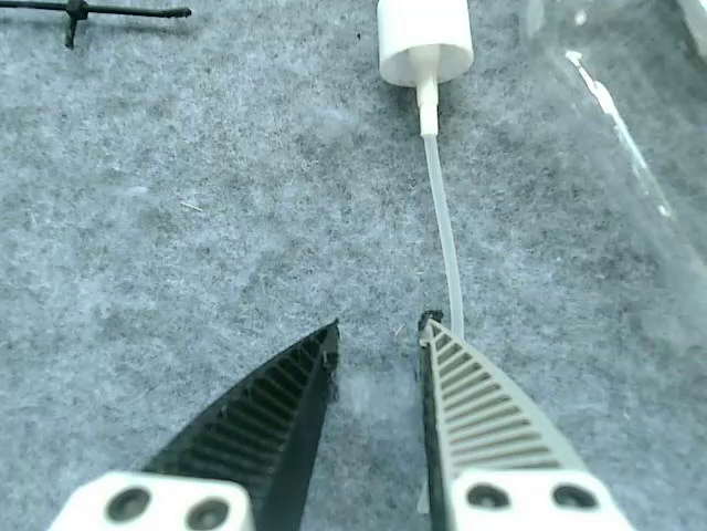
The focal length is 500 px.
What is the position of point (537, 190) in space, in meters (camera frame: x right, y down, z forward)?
(0.047, -0.019, 0.128)

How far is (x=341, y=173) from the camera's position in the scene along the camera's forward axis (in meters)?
0.134

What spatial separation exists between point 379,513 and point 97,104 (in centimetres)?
13.7

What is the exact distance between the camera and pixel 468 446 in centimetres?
8.7

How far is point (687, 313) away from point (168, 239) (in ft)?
0.445

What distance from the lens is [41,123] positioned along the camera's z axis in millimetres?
148

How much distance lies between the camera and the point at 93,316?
14.2cm

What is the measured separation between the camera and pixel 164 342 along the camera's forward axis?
13.8cm

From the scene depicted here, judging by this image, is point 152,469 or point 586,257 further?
point 586,257

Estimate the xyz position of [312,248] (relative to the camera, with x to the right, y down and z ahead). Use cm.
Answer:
(-1.1, -0.4, 13.4)

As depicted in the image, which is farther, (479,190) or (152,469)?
(479,190)

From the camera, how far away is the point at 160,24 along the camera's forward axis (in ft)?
0.473

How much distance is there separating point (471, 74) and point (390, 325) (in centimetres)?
6.9

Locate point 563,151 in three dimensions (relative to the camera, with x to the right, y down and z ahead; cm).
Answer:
(5.4, -2.9, 12.7)

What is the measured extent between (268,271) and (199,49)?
0.218 feet

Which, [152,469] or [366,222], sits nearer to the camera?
[152,469]

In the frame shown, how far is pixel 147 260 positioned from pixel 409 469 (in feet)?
0.296

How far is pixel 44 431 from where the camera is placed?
0.465ft

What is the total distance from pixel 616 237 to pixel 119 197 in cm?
13.4

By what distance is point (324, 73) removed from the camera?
0.136 m

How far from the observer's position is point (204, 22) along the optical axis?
0.142 m
